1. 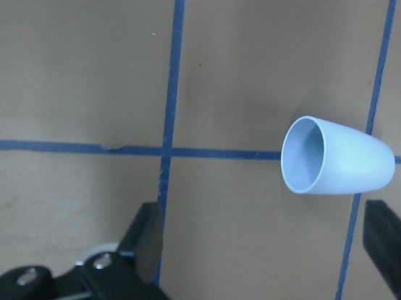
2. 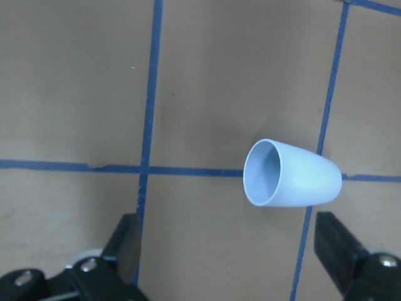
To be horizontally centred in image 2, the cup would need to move left.
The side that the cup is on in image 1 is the right.
